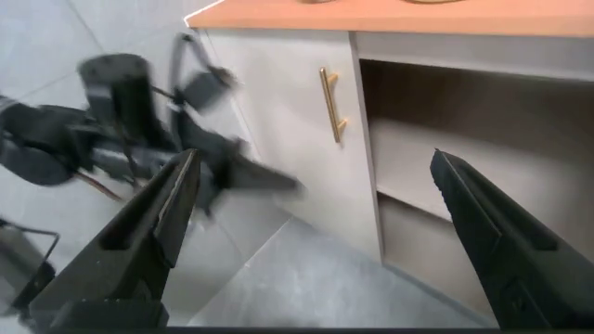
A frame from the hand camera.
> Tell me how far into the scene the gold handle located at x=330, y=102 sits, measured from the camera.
Close to 50.9 cm.
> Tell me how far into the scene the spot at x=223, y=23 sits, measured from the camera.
Close to 56.4 cm.
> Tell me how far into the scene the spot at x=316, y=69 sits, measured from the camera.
Close to 50.6 cm.
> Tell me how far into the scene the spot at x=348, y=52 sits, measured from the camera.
Close to 44.3 cm.
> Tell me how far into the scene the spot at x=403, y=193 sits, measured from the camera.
Close to 62.0 cm.
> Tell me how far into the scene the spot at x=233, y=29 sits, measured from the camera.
Close to 58.0 cm.
